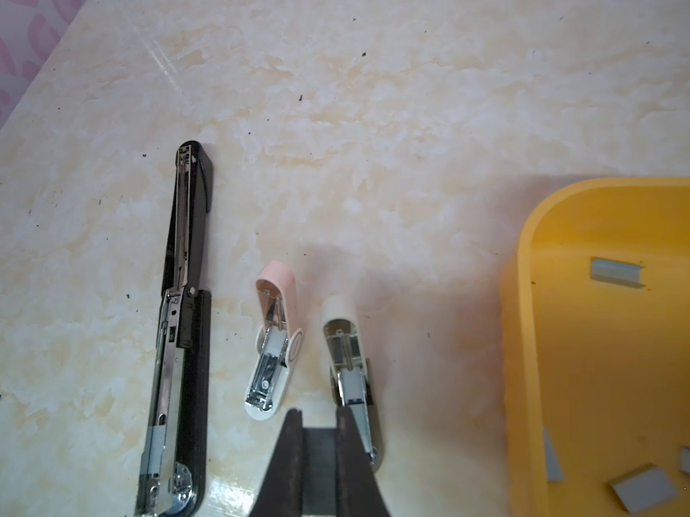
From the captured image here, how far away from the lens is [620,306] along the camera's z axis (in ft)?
0.689

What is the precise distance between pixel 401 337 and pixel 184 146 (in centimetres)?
25.6

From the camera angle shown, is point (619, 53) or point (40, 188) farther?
point (40, 188)

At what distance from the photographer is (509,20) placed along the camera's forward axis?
310mm

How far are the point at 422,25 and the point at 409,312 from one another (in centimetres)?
29.0

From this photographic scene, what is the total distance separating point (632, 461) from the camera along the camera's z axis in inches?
7.18

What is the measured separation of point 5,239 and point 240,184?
0.284 m

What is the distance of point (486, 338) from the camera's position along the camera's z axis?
214 millimetres

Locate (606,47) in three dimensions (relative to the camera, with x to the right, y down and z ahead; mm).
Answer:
(231, -177, 285)

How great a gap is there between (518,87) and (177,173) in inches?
12.58

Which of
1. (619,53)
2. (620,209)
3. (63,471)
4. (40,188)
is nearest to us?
(620,209)

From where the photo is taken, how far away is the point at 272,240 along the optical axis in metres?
0.257

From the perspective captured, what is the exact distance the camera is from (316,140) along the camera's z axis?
0.945ft

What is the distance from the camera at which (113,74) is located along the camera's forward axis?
36.4 cm

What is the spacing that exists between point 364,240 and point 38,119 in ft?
1.550

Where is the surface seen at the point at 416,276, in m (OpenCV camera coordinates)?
(0.054, 0.013, 0.233)

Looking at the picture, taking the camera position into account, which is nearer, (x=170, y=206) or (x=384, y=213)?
(x=384, y=213)

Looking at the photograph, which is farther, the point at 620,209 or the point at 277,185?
the point at 277,185

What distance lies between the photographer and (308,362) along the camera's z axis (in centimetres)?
21.9

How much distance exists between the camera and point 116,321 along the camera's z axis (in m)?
0.246

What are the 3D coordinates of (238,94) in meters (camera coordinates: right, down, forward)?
(-0.122, -0.175, 0.323)

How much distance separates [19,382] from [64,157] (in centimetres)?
24.3

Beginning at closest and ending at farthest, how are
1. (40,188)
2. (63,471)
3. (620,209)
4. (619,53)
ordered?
(620,209) → (63,471) → (619,53) → (40,188)
